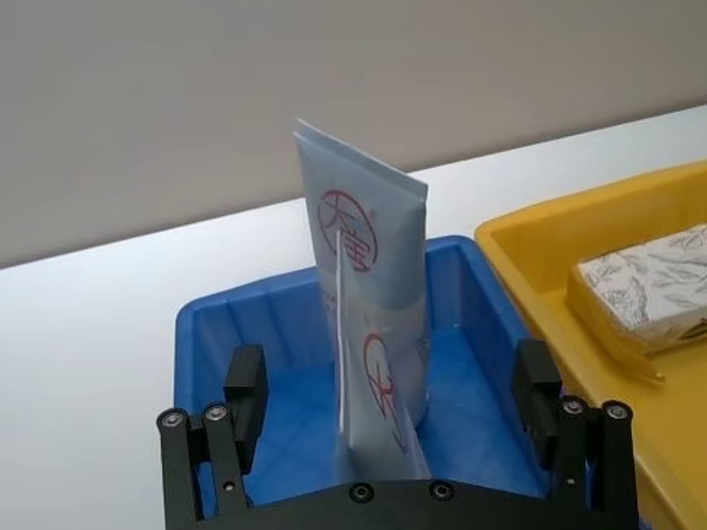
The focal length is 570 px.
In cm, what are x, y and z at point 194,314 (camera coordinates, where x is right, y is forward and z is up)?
(-9.3, 33.5, -3.0)

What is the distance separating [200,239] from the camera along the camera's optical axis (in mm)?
500

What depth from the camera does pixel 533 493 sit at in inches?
11.31

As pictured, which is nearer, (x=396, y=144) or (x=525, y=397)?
(x=525, y=397)

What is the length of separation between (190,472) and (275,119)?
14.77 inches

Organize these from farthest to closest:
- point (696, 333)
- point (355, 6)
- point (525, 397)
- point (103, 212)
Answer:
point (103, 212) > point (355, 6) > point (696, 333) > point (525, 397)

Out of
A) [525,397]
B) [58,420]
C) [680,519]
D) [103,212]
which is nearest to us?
[525,397]

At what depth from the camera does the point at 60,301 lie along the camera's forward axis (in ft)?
1.50

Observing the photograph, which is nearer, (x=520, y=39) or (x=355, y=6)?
(x=355, y=6)

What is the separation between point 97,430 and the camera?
1.172ft

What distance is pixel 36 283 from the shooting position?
1.570 ft

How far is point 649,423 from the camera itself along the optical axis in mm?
307

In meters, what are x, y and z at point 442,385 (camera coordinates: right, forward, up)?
(0.055, 0.345, -0.074)

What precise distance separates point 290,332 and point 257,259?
0.416 feet

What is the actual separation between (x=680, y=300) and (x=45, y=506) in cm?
38.6

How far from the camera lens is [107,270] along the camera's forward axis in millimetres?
483

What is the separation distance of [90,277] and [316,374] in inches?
9.08

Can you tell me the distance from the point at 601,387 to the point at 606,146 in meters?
0.36

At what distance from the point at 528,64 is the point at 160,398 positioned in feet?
1.34

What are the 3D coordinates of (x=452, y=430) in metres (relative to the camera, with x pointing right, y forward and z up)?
(0.057, 0.322, -0.096)

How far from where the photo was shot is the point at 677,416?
1.005 ft

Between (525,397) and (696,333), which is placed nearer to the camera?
(525,397)

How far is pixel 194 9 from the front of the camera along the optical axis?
1.334ft
